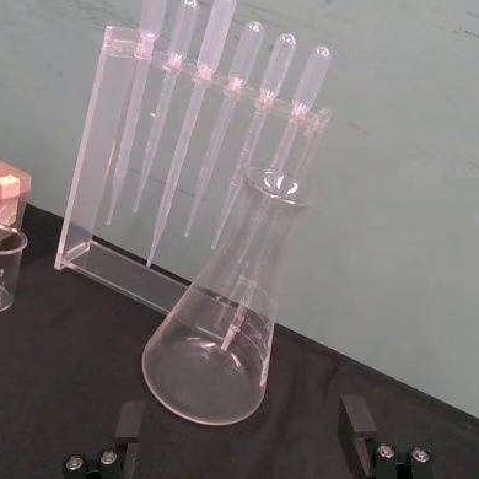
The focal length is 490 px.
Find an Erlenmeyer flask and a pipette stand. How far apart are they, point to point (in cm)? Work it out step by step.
Erlenmeyer flask: pixel (205, 359), depth: about 29.8 cm
Pipette stand: pixel (109, 252), depth: about 42.4 cm
Offset in the image plane: about 10.7 cm
Depth offset = 42.4 - 29.8 = 12.6 cm
Total distance = sqrt(offset in the image plane^2 + depth offset^2) = sqrt(10.7^2 + 12.6^2) = 16.5 cm
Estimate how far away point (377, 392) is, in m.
0.382
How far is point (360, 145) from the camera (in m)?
0.592
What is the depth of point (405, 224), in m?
0.604
